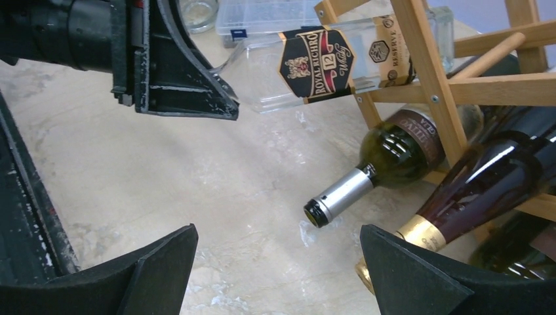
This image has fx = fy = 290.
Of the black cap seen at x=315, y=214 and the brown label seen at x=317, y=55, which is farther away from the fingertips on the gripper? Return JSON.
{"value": "brown label"}

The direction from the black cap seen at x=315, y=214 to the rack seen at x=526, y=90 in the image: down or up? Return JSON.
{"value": "up"}

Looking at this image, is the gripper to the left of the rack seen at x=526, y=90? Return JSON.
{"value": true}

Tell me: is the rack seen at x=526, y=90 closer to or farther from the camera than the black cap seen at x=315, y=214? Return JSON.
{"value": "closer"}

